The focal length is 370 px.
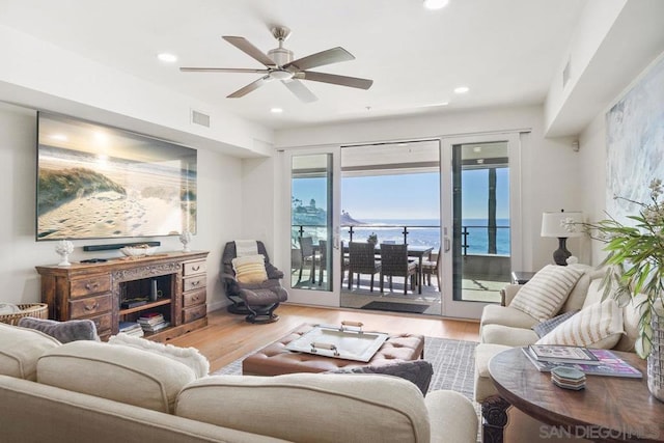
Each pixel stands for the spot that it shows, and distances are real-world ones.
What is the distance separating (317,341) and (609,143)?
2794mm

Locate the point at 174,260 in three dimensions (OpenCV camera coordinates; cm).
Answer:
(-172, 43, 409)

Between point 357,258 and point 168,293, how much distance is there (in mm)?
3155

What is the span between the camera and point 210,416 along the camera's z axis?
0.83 meters

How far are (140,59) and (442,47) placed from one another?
250cm

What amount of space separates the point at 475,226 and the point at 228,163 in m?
3.60

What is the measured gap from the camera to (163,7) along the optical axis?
2.41 meters

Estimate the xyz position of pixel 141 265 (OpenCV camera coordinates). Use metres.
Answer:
(-1.87, 0.43, 3.69)

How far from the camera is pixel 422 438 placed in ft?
2.35

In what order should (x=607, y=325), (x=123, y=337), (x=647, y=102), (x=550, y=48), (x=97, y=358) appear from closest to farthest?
(x=97, y=358) < (x=123, y=337) < (x=607, y=325) < (x=647, y=102) < (x=550, y=48)

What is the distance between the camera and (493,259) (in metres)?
4.67

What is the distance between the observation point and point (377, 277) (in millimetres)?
8234

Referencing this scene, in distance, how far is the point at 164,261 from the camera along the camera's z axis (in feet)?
13.0

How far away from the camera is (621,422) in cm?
107

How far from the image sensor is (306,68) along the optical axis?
8.29 feet

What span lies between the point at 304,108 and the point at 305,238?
194 centimetres

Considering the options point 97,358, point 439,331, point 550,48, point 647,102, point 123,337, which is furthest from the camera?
point 439,331

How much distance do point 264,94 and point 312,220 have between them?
209 centimetres

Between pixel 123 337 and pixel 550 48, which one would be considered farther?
pixel 550 48

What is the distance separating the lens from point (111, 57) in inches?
123

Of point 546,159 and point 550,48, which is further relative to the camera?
point 546,159

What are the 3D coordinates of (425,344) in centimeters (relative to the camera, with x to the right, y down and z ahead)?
(94, 124, 376)

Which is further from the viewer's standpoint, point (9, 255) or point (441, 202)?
point (441, 202)
